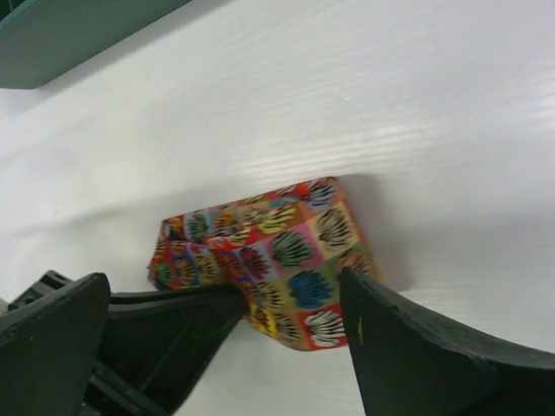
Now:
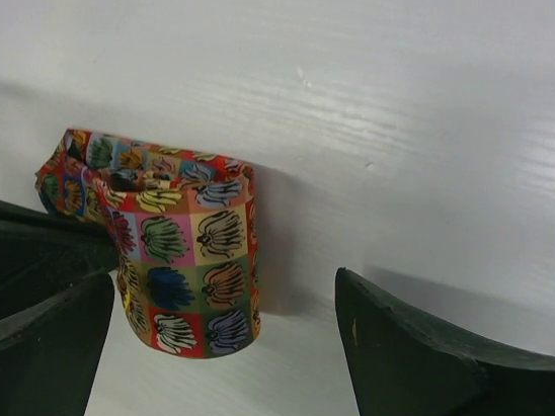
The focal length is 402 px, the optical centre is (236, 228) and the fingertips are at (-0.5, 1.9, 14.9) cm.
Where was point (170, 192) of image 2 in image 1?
[285, 210]
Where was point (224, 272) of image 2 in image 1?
[349, 258]
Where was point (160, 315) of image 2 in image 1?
[309, 316]
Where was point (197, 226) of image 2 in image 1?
[315, 228]
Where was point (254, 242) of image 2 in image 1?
[360, 231]
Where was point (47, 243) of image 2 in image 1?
[187, 308]
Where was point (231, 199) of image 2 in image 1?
[332, 199]
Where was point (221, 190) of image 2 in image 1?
[322, 194]
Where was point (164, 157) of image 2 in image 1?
[252, 205]
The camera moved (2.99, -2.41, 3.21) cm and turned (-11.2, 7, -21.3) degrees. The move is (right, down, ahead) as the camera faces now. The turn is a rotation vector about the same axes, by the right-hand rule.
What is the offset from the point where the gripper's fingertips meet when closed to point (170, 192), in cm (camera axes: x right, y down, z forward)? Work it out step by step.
In image 1: (285, 210)
Lens distortion: small
With the camera's turn undone = (285, 210) rotated by (11.2, -7, 21.3) degrees = (255, 142)
Parallax in x = 255 - 170 = 85 px
Pixels from centre = 255 - 236 = 19 px
Depth = (focal length * move right - pixels from centre * move ahead) / parallax = (402 * 2.99 - 19 * 3.21) / 85 = (1201.98 - 60.99) / 85 = 1140.99 / 85 = 13.4 cm
Right of the camera = (x - centre x) * depth / focal length = (170 - 236) * 13.4 / 402 = -2.2 cm
Down from the camera = (y - centre y) * depth / focal length = (192 - 228) * 13.4 / 402 = -1.2 cm
From the fingertips = (right, down, depth) - fingertips = (-2.2, -1.2, 13.4) - (-0.5, 1.9, 14.9) = (-1.7, -3.1, -1.5) cm
Between the fingers? no
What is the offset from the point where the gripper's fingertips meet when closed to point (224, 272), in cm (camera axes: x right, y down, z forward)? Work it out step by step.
In image 1: (349, 258)
Lens distortion: small
With the camera's turn undone = (349, 258) rotated by (11.2, -7, 21.3) degrees = (294, 210)
Parallax in x = 294 - 224 = 70 px
Pixels from centre = 294 - 236 = 58 px
Depth = (focal length * move right - pixels from centre * move ahead) / parallax = (402 * 2.99 - 58 * 3.21) / 70 = (1201.98 - 186.18) / 70 = 1015.8 / 70 = 14.5 cm
Right of the camera = (x - centre x) * depth / focal length = (224 - 236) * 14.5 / 402 = -0.4 cm
Down from the camera = (y - centre y) * depth / focal length = (272 - 228) * 14.5 / 402 = 1.6 cm
From the fingertips = (right, down, depth) - fingertips = (-0.4, 1.6, 14.5) - (-0.5, 1.9, 14.9) = (0.1, -0.3, -0.4) cm
Between the fingers? yes
